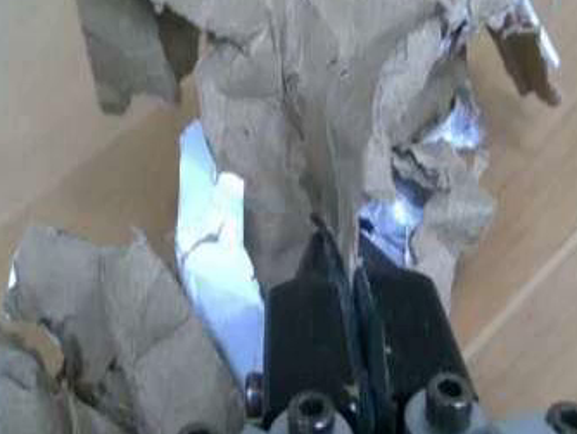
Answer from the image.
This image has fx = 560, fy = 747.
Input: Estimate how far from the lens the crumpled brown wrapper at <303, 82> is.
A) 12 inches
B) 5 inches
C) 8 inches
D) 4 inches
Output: B)
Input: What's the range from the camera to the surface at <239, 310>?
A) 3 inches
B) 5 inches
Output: B)
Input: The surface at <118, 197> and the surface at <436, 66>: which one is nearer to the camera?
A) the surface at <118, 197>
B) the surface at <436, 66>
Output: B)
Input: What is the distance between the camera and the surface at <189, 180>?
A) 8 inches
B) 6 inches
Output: B)
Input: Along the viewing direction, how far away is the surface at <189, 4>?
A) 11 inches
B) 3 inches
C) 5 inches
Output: C)
